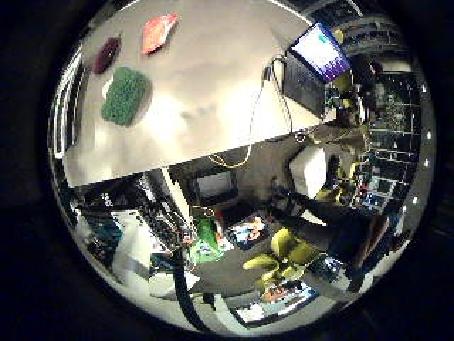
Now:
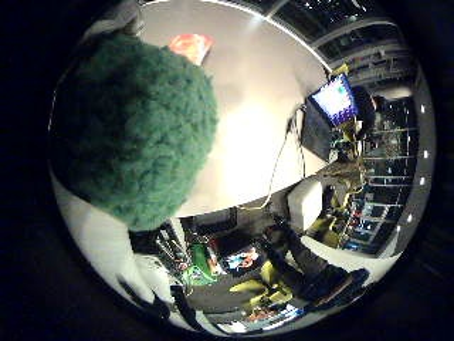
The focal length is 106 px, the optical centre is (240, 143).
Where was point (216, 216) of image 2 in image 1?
[218, 186]
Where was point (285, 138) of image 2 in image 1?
[262, 85]
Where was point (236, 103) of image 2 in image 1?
[203, 57]
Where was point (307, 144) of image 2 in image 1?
[292, 95]
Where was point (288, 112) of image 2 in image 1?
[264, 62]
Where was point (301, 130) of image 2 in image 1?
[282, 81]
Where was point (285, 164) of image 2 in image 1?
[266, 112]
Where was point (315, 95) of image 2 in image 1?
[296, 47]
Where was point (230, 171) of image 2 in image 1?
[201, 117]
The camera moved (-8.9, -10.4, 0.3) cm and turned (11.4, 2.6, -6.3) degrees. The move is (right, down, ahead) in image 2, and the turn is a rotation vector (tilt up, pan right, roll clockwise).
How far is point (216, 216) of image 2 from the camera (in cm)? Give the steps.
Same point in image 1: (218, 186)
Lens distortion: too large to triangulate
Depth by eye ≈ 87.6 cm
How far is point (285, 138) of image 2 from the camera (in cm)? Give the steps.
Same point in image 1: (262, 85)
Lens distortion: too large to triangulate
Depth by eye ≈ 38.8 cm
